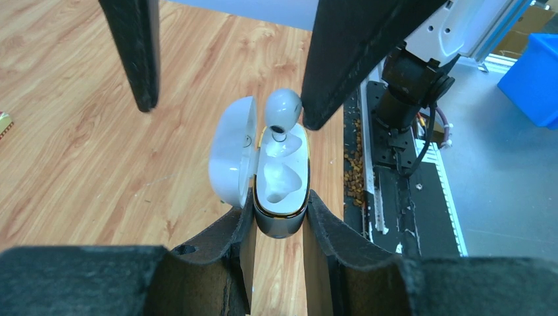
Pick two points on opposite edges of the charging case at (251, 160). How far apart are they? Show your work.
Physical size ≈ 4.2 cm
Edge pixels: (213, 138), (309, 195)
Size in pixels = √((309 - 213)² + (195 - 138)²) = 112 px
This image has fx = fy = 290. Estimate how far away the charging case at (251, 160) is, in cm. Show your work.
Distance = focal length × physical size / size in pixels = 290 × 4.2 / 112 = 10.9 cm
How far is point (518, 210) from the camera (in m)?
0.417
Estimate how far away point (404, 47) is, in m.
0.371
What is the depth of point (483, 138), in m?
0.505
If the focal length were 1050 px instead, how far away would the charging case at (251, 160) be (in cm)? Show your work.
Distance = focal length × physical size / size in pixels = 1050 × 4.2 / 112 = 39.4 cm
